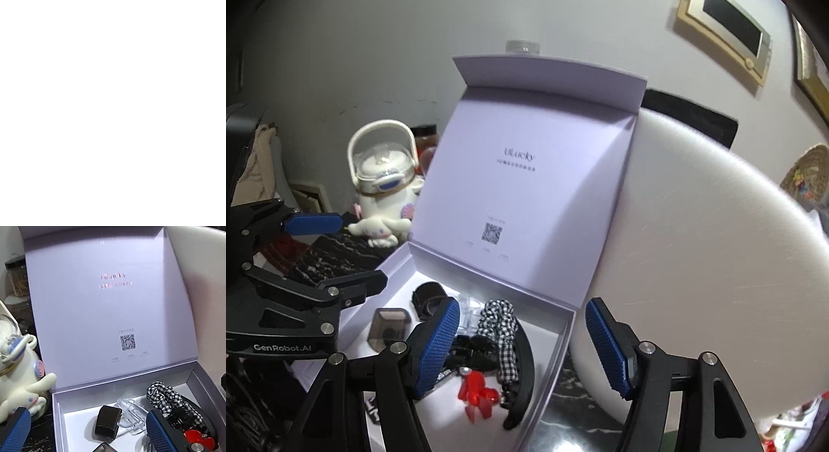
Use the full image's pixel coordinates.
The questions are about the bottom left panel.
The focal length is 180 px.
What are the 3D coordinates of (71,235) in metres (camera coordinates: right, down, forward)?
(-0.054, -0.152, 0.230)

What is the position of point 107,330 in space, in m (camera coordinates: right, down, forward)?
(-0.007, -0.011, 0.234)

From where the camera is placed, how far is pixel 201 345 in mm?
261

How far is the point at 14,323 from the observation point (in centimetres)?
19.4

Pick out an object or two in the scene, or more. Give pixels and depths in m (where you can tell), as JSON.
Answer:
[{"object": "clear clip", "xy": [129, 413]}, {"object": "red clip", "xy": [197, 435], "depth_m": 0.187}, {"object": "dark rounded case", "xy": [107, 423], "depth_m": 0.204}, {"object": "checked scrunchie", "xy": [165, 395], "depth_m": 0.236}]

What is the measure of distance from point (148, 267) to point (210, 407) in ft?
0.731

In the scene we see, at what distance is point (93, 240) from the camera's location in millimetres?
235

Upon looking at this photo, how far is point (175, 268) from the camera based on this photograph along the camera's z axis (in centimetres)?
25.7

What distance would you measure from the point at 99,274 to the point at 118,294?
0.036 meters

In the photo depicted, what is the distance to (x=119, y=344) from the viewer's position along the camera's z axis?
23.6cm

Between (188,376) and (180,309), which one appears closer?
(180,309)

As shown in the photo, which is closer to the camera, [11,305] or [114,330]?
[114,330]

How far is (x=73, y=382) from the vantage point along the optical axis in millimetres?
224

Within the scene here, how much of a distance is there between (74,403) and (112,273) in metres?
0.188

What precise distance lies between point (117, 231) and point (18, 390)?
25.8cm

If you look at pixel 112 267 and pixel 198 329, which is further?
pixel 198 329

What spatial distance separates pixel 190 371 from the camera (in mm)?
275

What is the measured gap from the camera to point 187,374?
10.99 inches
